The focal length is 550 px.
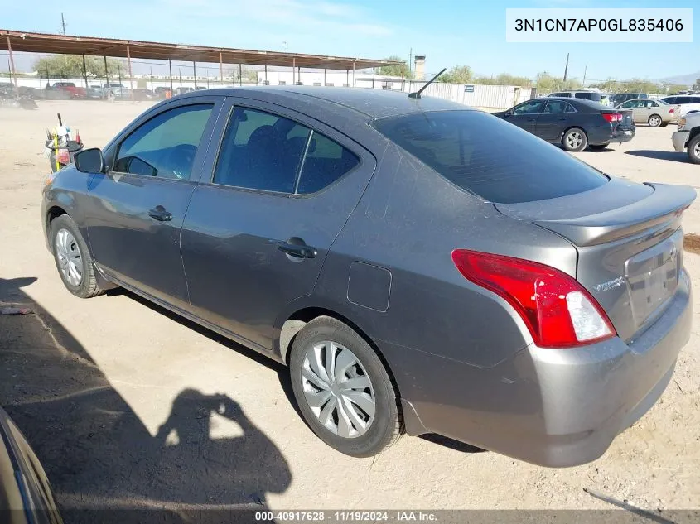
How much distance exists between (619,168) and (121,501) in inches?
518

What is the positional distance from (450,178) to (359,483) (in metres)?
1.49

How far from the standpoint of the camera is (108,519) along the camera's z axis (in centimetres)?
238

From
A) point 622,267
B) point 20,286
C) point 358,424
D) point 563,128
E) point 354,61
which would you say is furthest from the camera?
point 354,61

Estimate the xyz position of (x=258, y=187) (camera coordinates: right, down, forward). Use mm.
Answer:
(-500, -405, 2988)

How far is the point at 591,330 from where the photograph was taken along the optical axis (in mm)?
2033

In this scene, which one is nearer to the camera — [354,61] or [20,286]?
[20,286]

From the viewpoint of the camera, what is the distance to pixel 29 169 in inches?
446

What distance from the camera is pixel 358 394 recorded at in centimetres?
262

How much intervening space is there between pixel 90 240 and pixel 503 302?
3.40 m

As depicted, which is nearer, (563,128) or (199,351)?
(199,351)

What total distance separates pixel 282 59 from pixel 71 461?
35.9 meters

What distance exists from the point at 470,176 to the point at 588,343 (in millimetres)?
894

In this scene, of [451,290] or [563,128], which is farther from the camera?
[563,128]

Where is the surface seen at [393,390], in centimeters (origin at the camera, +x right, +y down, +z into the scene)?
(20, 58, 247)

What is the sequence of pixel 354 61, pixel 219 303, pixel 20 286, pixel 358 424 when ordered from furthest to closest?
pixel 354 61, pixel 20 286, pixel 219 303, pixel 358 424

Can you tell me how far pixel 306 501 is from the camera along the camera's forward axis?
8.25ft

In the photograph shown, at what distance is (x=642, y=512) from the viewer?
7.95 feet

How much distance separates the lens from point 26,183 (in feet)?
32.1

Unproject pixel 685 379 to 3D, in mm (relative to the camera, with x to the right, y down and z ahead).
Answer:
(2116, 742, 3467)

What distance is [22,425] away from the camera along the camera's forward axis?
2.95 m

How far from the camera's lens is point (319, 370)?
2.76 metres

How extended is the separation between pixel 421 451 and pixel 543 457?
2.79 ft
